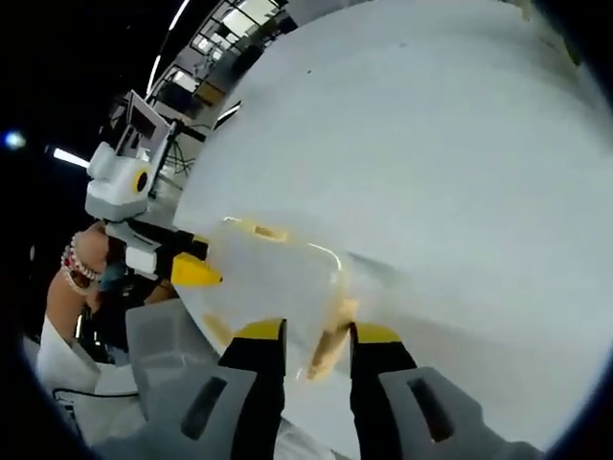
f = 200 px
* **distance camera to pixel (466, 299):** 12.0cm.
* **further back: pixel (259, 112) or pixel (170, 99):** Pixel (170, 99).
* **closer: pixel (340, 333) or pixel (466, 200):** Pixel (340, 333).
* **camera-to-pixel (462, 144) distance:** 14.5cm.
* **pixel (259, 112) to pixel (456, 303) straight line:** 50.8cm.
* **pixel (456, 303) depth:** 12.4cm.
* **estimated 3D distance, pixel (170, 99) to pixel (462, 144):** 570.7cm.
